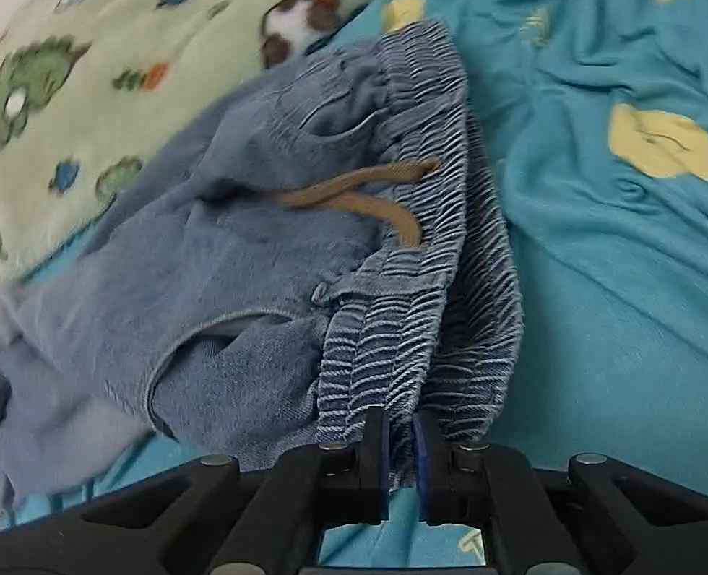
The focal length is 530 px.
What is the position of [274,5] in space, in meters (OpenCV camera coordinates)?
(-0.090, -0.298, 0.513)

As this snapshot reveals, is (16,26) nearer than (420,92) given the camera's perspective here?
No

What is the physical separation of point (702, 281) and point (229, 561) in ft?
0.716

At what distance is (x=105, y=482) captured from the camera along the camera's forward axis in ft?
1.129

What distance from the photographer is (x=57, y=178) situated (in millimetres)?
614

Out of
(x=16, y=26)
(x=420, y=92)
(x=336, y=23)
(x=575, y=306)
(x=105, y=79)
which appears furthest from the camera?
(x=16, y=26)

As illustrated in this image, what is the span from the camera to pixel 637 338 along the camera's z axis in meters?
0.205

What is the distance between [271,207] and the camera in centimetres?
32.1

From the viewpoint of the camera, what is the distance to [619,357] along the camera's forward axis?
0.674 ft

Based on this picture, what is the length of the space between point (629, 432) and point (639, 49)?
239 mm

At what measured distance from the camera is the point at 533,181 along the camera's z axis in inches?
10.82

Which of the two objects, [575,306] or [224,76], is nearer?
[575,306]

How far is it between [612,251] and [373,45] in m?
0.206

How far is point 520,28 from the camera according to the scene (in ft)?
1.158

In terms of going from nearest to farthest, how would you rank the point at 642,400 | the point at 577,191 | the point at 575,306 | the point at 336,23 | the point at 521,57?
1. the point at 642,400
2. the point at 575,306
3. the point at 577,191
4. the point at 521,57
5. the point at 336,23

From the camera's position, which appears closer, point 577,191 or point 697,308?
point 697,308

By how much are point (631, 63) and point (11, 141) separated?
752 mm

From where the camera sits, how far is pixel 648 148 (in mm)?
243

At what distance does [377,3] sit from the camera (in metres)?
0.474

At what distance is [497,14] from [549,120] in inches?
5.32

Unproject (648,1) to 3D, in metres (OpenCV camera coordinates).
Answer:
(0.200, -0.201, 0.295)

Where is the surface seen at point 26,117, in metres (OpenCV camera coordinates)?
(-0.467, -0.237, 0.632)

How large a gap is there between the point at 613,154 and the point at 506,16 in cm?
17.7
